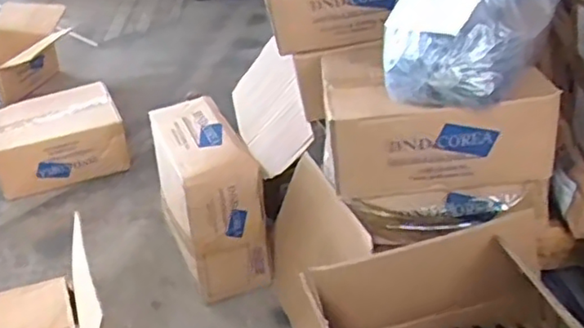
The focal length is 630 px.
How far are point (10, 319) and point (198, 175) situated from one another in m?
0.393

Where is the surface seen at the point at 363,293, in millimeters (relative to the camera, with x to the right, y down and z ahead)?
(98, 182, 900)

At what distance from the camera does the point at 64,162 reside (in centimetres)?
154.5

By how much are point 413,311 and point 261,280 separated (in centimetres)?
35.4

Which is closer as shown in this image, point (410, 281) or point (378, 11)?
point (410, 281)

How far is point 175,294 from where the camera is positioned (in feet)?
4.264

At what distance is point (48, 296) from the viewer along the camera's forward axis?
102.9cm

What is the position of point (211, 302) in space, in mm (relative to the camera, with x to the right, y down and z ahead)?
(-155, 265, 1196)

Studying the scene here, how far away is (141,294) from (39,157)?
1.751 feet

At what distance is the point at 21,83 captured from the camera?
6.780 ft

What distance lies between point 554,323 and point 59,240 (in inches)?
41.54

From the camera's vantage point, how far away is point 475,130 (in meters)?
0.936

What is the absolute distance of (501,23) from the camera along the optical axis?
0.911 meters

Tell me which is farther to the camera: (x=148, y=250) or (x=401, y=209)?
(x=148, y=250)

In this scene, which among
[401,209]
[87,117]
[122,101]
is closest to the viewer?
[401,209]

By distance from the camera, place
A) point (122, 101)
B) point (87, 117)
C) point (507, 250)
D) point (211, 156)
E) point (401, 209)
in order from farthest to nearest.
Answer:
point (122, 101), point (87, 117), point (211, 156), point (401, 209), point (507, 250)

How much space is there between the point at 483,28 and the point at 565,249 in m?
0.428

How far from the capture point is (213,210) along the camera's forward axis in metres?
1.104

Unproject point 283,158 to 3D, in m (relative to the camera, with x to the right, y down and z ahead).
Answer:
(-0.021, -0.012, 1.500)

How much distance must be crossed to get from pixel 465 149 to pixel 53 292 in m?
0.701

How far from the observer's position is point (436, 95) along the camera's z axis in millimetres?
925

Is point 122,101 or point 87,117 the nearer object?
point 87,117
